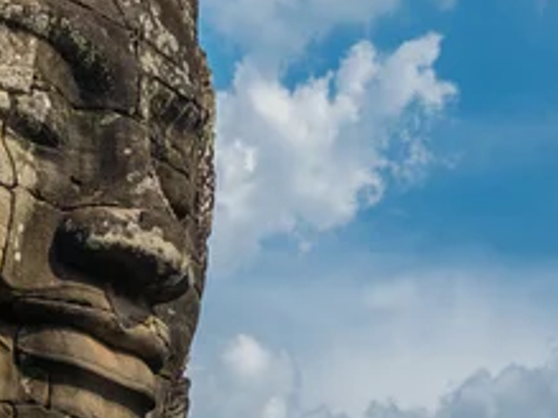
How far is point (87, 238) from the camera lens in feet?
30.9

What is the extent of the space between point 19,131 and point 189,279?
42.7 inches

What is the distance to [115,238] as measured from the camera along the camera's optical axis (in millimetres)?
9459

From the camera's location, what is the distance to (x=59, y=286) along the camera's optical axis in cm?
935

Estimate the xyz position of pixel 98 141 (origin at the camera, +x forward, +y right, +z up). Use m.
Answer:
(9.80, -0.82, 0.31)

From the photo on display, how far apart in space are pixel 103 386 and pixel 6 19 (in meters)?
1.67

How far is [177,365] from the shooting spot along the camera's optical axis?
11.0 meters

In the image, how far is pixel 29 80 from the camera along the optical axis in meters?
9.53

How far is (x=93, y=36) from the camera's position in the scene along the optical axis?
9.82 meters

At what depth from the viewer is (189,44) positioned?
11.0 m

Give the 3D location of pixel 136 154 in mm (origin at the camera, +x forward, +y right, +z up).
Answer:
(9843, -651, 249)

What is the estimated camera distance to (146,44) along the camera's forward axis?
10430 millimetres

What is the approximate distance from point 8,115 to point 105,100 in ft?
2.05

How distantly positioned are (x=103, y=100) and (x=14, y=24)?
0.62 m

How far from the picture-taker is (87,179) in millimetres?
9686

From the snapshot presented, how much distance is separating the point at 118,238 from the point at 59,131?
0.57 m

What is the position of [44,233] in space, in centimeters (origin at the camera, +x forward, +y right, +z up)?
(940, -102, -11)

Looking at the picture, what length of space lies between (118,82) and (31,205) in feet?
2.84
